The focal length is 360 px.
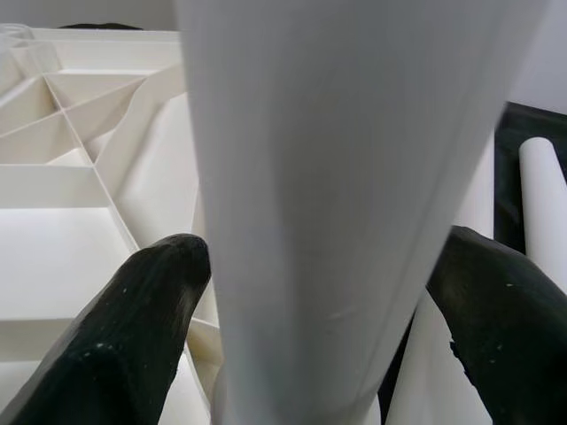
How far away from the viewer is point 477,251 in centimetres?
7.6

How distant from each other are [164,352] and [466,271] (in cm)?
6.2

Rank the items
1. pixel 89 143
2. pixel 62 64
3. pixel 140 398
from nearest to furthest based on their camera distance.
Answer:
1. pixel 140 398
2. pixel 89 143
3. pixel 62 64

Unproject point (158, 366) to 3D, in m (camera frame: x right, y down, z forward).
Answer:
(-0.022, 0.028, 0.063)

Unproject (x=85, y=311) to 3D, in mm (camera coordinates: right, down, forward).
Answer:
(-34, 18, 62)

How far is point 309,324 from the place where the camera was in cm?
6.3

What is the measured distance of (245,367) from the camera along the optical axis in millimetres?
74

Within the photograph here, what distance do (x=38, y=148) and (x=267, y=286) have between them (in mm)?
275

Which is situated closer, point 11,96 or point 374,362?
point 374,362

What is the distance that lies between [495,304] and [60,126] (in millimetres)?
320

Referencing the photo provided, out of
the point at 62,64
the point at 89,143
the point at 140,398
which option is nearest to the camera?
the point at 140,398

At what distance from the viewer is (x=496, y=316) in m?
0.07

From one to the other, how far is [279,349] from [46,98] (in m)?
0.37

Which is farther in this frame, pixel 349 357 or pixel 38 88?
pixel 38 88

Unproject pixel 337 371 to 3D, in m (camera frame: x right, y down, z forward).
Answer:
(0.010, 0.031, 0.068)

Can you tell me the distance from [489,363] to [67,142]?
30.9 centimetres

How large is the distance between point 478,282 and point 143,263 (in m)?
0.07

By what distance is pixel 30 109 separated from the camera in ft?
1.03

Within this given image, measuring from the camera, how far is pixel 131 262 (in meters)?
0.07

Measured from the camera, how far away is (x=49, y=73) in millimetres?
358

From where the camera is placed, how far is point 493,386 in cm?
6.3

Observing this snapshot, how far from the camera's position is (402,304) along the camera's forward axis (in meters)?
0.07

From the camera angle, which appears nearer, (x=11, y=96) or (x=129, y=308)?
(x=129, y=308)
